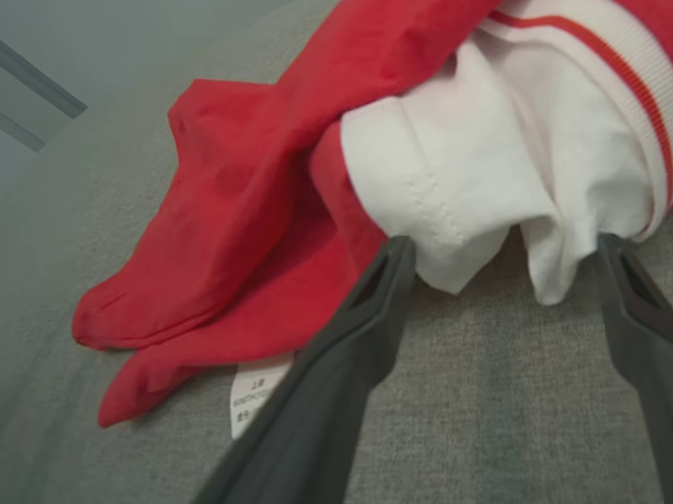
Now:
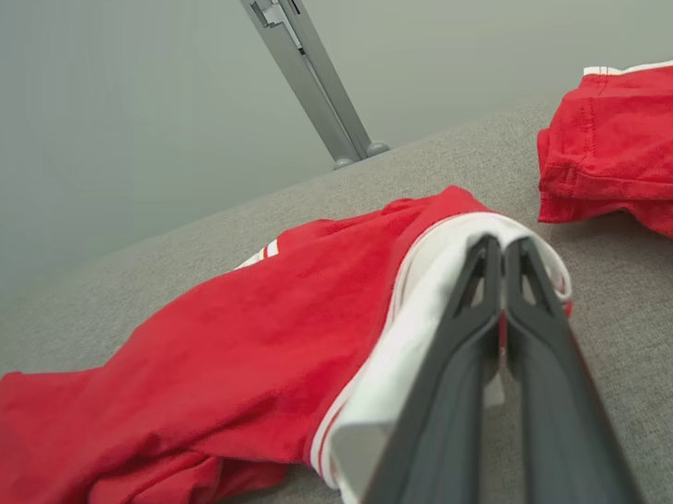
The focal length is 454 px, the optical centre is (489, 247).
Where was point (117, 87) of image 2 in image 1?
out of view
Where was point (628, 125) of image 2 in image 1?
out of view
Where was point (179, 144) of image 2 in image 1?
out of view
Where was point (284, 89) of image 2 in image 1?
out of view
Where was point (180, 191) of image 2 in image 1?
out of view
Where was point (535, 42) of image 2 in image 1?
out of view
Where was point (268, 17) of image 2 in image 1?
out of view
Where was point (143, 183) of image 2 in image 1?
out of view
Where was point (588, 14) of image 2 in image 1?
out of view
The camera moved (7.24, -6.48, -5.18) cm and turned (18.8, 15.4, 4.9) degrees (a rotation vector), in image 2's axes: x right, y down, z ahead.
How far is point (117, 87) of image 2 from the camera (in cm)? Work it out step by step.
In image 1: out of view, so can't triangulate
Depth by eye: about 58.8 cm
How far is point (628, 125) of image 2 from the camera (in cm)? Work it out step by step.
In image 1: out of view, so can't triangulate
Depth by eye: about 23.1 cm
